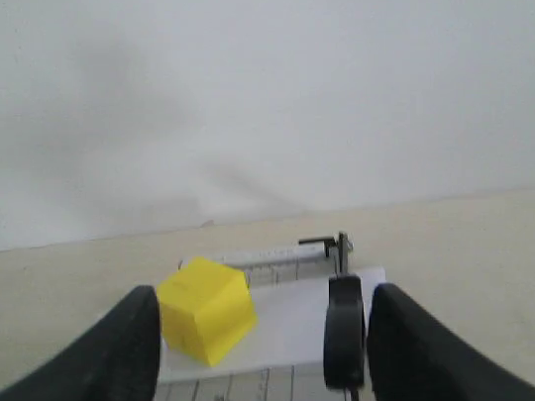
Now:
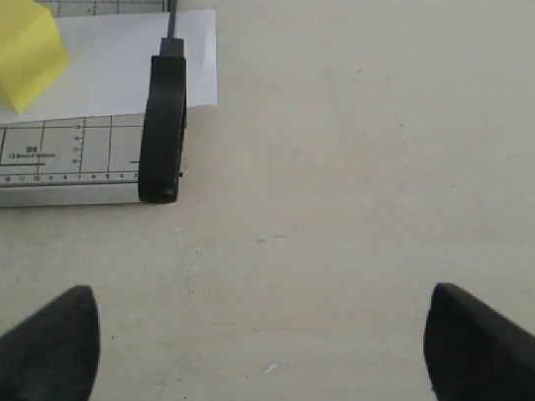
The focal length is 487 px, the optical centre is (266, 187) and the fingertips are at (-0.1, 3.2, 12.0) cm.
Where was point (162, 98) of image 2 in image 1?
[341, 310]
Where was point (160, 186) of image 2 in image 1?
[345, 369]
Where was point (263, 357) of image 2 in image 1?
out of view
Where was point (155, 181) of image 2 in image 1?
[340, 366]
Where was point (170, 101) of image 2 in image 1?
[349, 311]
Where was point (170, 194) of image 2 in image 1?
[356, 378]
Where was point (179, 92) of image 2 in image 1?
[357, 304]
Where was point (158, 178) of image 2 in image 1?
[343, 364]
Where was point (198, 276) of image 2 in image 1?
out of view
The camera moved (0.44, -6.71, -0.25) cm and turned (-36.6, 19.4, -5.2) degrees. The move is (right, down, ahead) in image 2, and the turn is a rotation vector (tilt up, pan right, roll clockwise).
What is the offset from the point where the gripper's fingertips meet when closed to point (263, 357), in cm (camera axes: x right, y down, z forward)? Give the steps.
In image 1: out of view, so can't triangulate
Depth ≈ 35.5 cm
Right of the camera = (x − centre x) × depth / focal length = (263 − 266) × 35.5 / 487 = -0.2 cm
Down from the camera = (y − centre y) × depth / focal length = (357 − 187) × 35.5 / 487 = 12.4 cm
From the fingertips = (right, down, depth) − fingertips = (-0.2, 12.4, 35.5) − (-0.1, 3.2, 12.0) = (-0.1, 9.2, 23.5) cm
Between the fingers? no
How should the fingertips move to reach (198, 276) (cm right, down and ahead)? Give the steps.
In image 1: out of view, so can't triangulate
Depth ≈ 37.7 cm
Right of the camera = (x − centre x) × depth / focal length = (198 − 266) × 37.7 / 487 = -5.3 cm
Down from the camera = (y − centre y) × depth / focal length = (276 − 187) × 37.7 / 487 = 6.9 cm
From the fingertips = (right, down, depth) − fingertips = (-5.3, 6.9, 37.7) − (-0.1, 3.2, 12.0) = (-5.2, 3.7, 25.7) cm
Between the fingers? no
